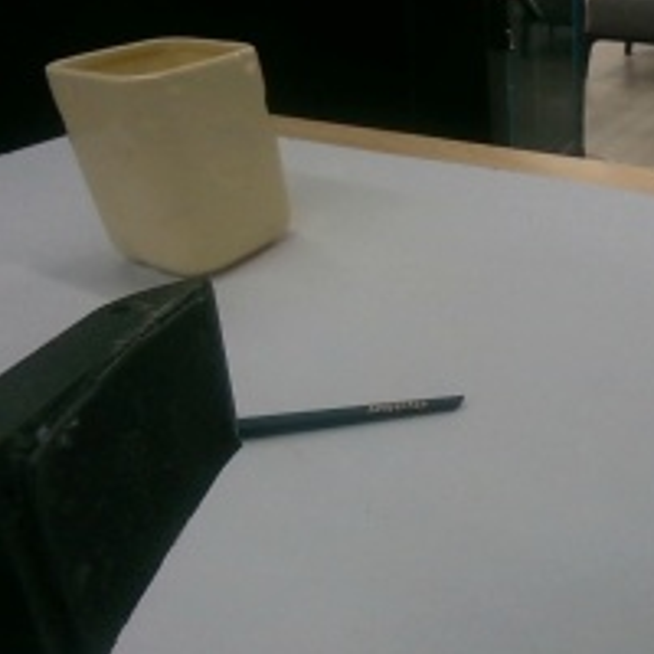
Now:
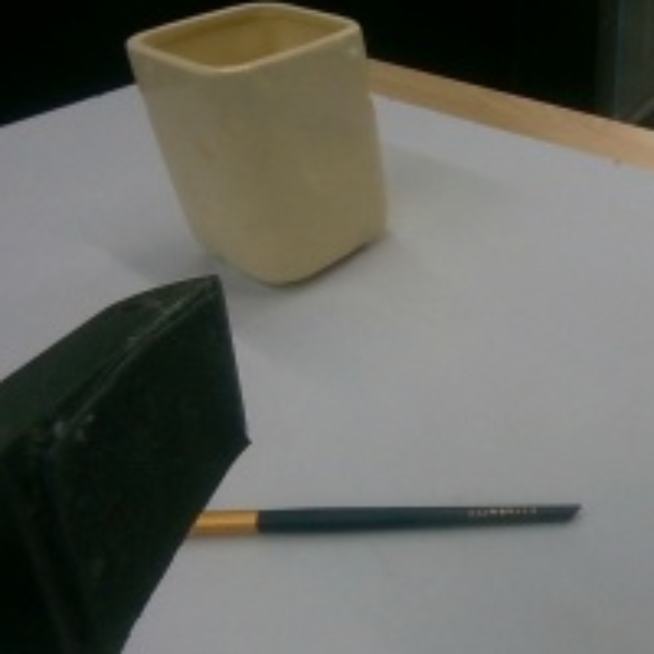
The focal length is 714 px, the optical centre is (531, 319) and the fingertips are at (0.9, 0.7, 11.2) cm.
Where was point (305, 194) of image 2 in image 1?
[215, 189]
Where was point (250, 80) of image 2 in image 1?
[160, 86]
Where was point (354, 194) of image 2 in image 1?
[260, 193]
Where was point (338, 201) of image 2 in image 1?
[245, 198]
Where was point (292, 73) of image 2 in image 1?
[198, 81]
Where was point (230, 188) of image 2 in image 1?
[146, 184]
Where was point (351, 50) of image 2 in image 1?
[248, 66]
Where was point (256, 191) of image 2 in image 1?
[170, 185]
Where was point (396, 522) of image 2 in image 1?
[308, 423]
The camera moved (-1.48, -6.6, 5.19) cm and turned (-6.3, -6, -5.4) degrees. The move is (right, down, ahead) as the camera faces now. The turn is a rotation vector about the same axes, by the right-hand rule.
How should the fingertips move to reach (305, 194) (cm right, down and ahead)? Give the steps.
Match in image 1: (215, 189)
Lens distortion: small
Corrected for the turn = (215, 189) rotated by (6.3, 6, 5.4) degrees = (310, 87)
Shift in y = 87 - 194 = -107 px
Pixels from centre = 87 - 319 = -232 px
Depth = (focal length · move down - pixels from centre · move ahead) / shift = (714 · (-6.6) - (-232) · 5.19) / (-107) = (-4712.4 - (-1204.08)) / (-107) = -3508.32 / (-107) = 32.8 cm
Right of the camera = (x - centre x) · depth / focal length = (305 - 531) · 32.8 / 714 = -10.4 cm
Down from the camera = (y - centre y) · depth / focal length = (194 - 319) · 32.8 / 714 = -5.7 cm
Offset = (right, down, depth) - fingertips = (-10.4, -5.7, 32.8) - (0.9, 0.7, 11.2) = (-11.3, -6.4, 21.6) cm
Would closing now pinch that exact spot? no
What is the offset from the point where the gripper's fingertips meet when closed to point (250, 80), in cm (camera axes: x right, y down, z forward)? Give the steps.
Match in image 1: (160, 86)
Lens distortion: small
Corrected for the turn = (160, 86) rotated by (6.3, 6, 5.4) degrees = (263, -22)
Shift in y = -22 - 80 = -102 px
Pixels from centre = -22 - 319 = -341 px
Depth = (focal length · move down - pixels from centre · move ahead) / shift = (714 · (-6.6) - (-341) · 5.19) / (-102) = (-4712.4 - (-1769.79)) / (-102) = -2942.61 / (-102) = 28.8 cm
Right of the camera ≈ -11.4 cm
Down from the camera ≈ -9.8 cm
Offset = (right, down, depth) - fingertips = (-11.4, -9.8, 28.8) - (0.9, 0.7, 11.2) = (-12.3, -10.5, 17.6) cm
Would closing now pinch that exact spot? no
